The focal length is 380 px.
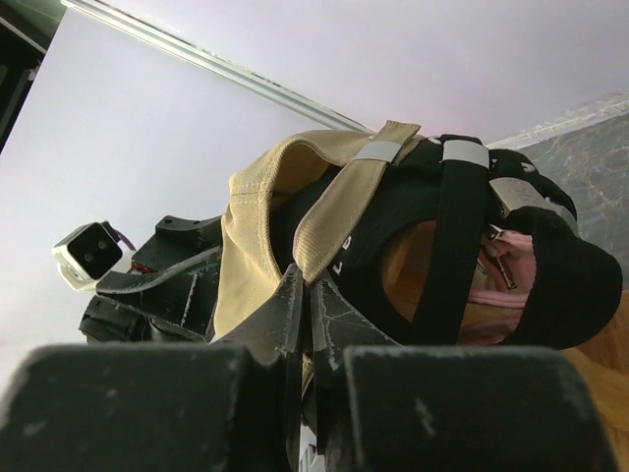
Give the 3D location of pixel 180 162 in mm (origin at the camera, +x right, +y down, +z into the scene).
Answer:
(-307, -170, 877)

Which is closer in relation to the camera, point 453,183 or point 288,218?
point 453,183

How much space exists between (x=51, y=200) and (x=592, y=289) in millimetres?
1017

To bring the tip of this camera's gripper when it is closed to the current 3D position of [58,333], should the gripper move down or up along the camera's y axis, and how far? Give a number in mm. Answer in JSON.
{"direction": "down", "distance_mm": 206}

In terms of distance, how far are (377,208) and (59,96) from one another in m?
0.977

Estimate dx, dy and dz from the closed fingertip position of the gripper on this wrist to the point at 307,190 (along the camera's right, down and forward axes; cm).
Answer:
(-0.2, -3.9, 3.0)

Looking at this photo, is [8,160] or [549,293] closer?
[549,293]

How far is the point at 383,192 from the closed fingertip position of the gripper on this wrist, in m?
0.046

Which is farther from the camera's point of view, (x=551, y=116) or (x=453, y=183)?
(x=551, y=116)

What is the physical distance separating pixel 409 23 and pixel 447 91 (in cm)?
14.1

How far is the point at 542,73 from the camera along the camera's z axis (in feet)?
1.231

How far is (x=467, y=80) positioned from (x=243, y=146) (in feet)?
1.804

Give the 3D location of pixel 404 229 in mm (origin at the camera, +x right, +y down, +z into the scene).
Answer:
(33, -3, 143)

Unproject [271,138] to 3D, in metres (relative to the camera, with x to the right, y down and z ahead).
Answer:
(-0.098, -0.229, 0.887)

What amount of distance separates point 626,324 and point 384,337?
0.256 m

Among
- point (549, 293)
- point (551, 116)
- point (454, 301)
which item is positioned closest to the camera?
point (549, 293)

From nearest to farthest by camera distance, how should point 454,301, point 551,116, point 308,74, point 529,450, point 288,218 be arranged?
1. point 529,450
2. point 454,301
3. point 288,218
4. point 551,116
5. point 308,74

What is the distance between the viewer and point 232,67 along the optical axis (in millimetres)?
859

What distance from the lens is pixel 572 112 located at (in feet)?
1.349

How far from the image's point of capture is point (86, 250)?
333mm

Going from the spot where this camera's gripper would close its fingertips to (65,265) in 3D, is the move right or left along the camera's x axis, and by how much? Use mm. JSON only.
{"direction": "left", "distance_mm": 214}

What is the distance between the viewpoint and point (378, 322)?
0.451ft

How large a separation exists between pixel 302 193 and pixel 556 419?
15.5cm

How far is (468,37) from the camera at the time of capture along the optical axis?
37.7cm

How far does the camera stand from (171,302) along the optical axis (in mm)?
305

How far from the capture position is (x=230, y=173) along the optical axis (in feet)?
2.900

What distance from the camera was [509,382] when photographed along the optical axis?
1.29 inches
